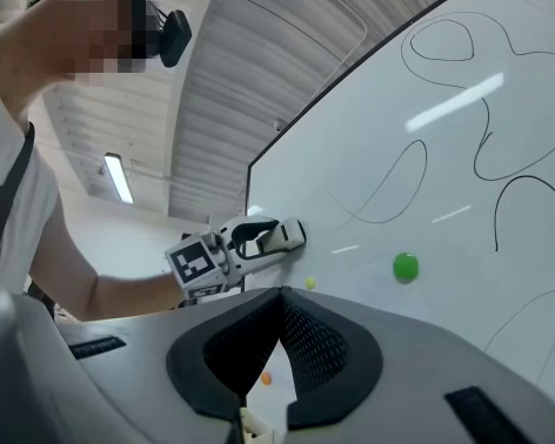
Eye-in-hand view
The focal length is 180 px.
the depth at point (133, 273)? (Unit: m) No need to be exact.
2.7

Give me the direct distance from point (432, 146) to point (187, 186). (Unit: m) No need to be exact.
3.2

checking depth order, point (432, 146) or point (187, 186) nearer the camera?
point (432, 146)

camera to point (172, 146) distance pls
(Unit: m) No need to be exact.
1.8

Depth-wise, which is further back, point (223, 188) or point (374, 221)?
point (223, 188)

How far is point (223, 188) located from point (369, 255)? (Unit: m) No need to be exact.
3.0

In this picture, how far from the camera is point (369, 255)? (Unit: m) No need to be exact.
0.2

